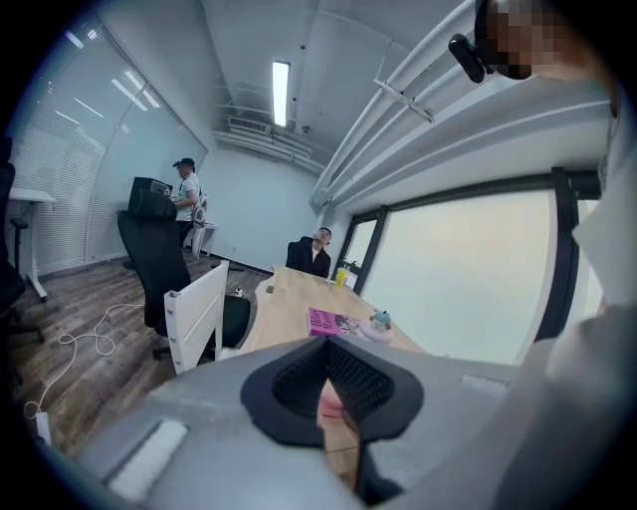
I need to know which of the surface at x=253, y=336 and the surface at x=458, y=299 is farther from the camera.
the surface at x=458, y=299

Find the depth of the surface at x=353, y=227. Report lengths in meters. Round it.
2.5m

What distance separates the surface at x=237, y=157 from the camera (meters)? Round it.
2.9m

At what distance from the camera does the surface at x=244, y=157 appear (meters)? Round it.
3.0m

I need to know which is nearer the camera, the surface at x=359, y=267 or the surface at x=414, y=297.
the surface at x=414, y=297

